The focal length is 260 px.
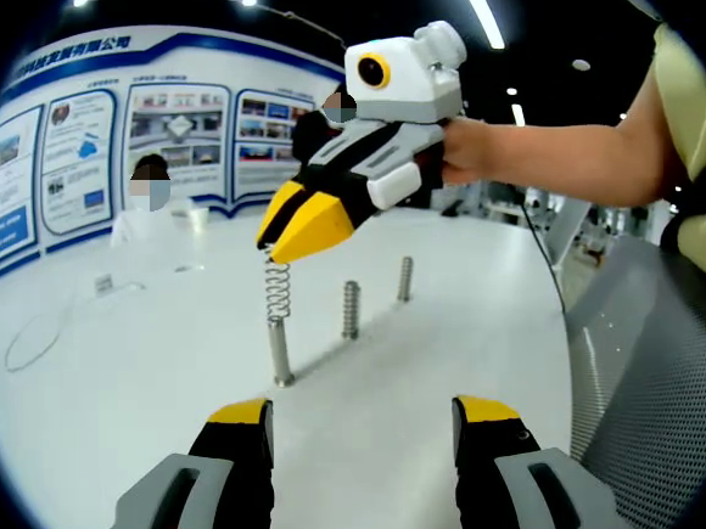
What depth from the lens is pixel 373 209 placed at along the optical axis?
0.497 ft

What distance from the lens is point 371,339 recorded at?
9.77 inches

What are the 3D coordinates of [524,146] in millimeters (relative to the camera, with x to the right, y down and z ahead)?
(147, -106, 171)

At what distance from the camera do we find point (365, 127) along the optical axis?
0.583ft

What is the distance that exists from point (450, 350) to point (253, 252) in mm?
451

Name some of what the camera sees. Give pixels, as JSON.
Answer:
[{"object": "held spring", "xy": [280, 287]}]

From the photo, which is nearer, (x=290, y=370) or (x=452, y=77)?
(x=452, y=77)

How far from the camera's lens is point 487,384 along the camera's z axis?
18.0 cm

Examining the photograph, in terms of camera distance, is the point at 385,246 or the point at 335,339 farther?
the point at 385,246

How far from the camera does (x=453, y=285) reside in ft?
1.297

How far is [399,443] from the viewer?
0.133 m

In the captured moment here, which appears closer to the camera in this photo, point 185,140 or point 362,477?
point 362,477

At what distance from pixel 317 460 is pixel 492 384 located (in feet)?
0.503

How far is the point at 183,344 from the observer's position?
214 mm

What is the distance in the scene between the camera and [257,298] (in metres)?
0.326

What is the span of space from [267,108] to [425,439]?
268.8cm

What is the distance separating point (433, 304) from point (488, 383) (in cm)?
15.2

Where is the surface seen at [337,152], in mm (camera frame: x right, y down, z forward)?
(-11, -79, 169)
